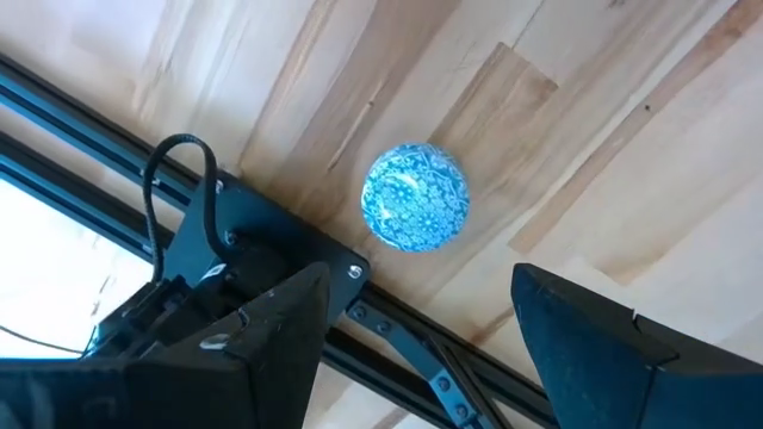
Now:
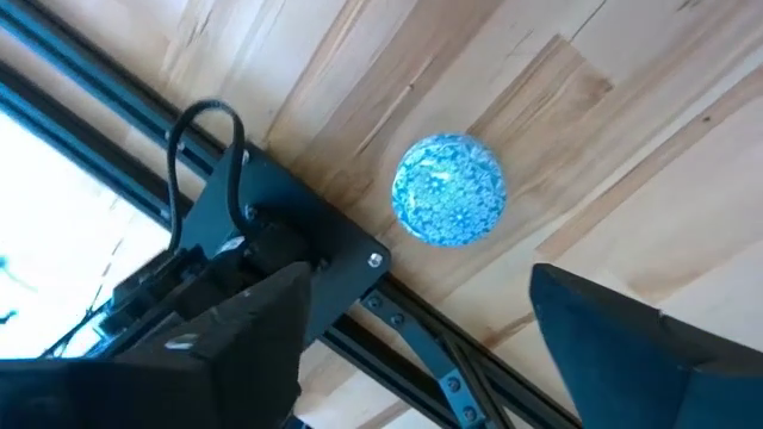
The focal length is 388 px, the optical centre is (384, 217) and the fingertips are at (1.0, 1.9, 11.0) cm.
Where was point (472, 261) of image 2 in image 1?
[449, 263]
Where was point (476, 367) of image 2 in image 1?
[464, 365]
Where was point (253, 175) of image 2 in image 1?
[229, 202]
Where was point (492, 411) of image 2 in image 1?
[484, 406]
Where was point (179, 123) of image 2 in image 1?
[152, 159]
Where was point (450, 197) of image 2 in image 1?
[417, 204]
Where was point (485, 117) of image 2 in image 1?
[444, 125]
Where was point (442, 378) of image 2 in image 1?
[432, 379]
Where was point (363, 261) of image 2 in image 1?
[343, 274]
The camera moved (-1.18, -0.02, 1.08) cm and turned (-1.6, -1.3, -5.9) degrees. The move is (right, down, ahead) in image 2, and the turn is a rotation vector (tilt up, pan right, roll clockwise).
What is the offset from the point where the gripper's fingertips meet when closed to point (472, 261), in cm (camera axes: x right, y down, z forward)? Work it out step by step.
Match in image 1: (449, 263)
Lens distortion: small
Without the rotation = (449, 263) rotated by (1.6, 1.3, 5.9) degrees = (453, 259)
Shift in x = 453 - 472 = -19 px
Pixels from centre = 453 - 384 = 69 px
Depth = (focal length * move right - pixels from centre * move ahead) / shift = (388 * (-1.18) - 69 * 1.08) / (-19) = (-457.84 - 74.52) / (-19) = -532.36 / (-19) = 28.0 cm
Right of the camera = (x - centre x) * depth / focal length = (472 - 384) * 28.0 / 388 = 6.4 cm
Down from the camera = (y - centre y) * depth / focal length = (261 - 217) * 28.0 / 388 = 3.2 cm
From the fingertips = (right, down, depth) - fingertips = (6.4, 3.2, 28.0) - (1.0, 1.9, 11.0) = (5.4, 1.3, 17.0) cm
Between the fingers? no
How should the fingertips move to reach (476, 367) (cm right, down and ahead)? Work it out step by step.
Match in image 1: (464, 365)
Lens distortion: small
Without the rotation = (464, 365) rotated by (1.6, 1.3, 5.9) degrees = (457, 361)
Shift in x = 457 - 476 = -19 px
Pixels from centre = 457 - 384 = 73 px
Depth = (focal length * move right - pixels from centre * move ahead) / shift = (388 * (-1.18) - 73 * 1.08) / (-19) = (-457.84 - 78.84) / (-19) = -536.68 / (-19) = 28.2 cm
Right of the camera = (x - centre x) * depth / focal length = (476 - 384) * 28.2 / 388 = 6.7 cm
Down from the camera = (y - centre y) * depth / focal length = (367 - 217) * 28.2 / 388 = 10.9 cm
From the fingertips = (right, down, depth) - fingertips = (6.7, 10.9, 28.2) - (1.0, 1.9, 11.0) = (5.7, 9.0, 17.2) cm
Between the fingers? no
